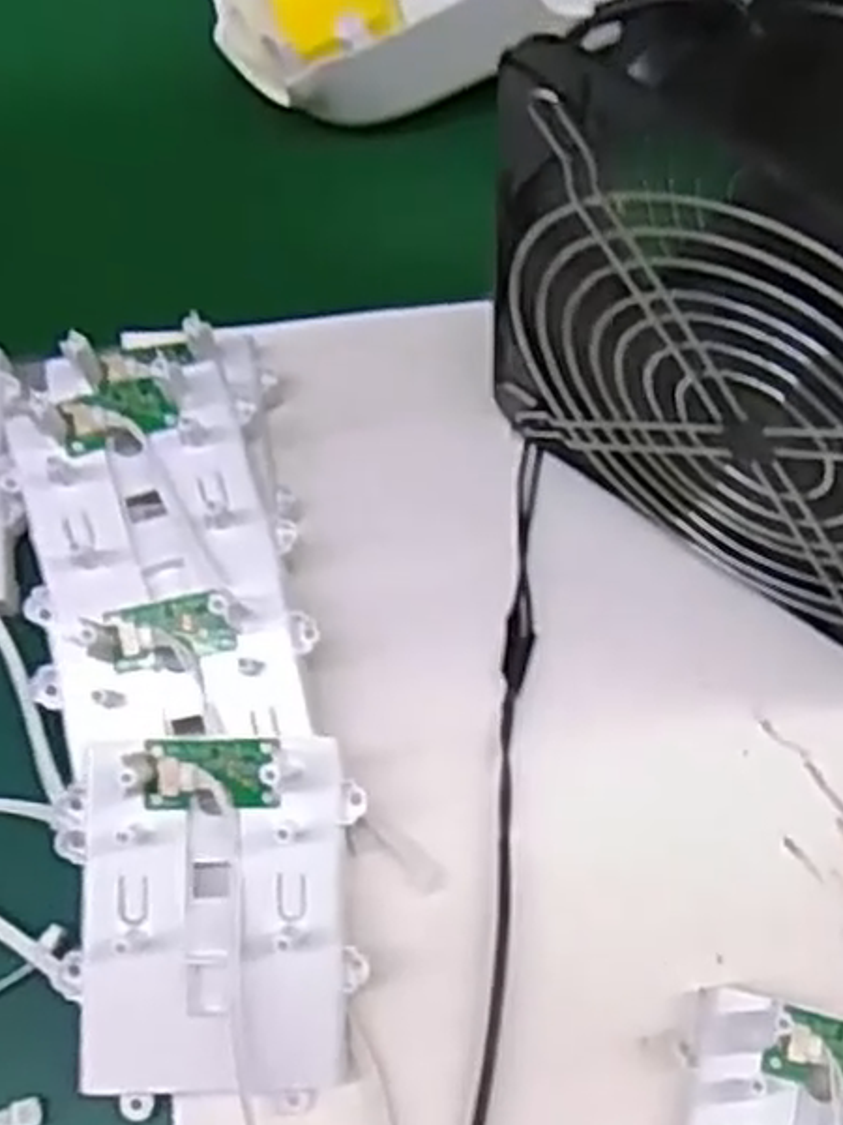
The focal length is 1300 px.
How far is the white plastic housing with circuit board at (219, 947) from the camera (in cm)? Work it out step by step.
Edges: (219, 739), (219, 1094)
True span ≈ 8.3 cm
Span in the image = 1094 - 739 = 355 px
Distance from the camera = focal length × true span / span in the image = 1300 × 8.3 / 355 = 30.4 cm
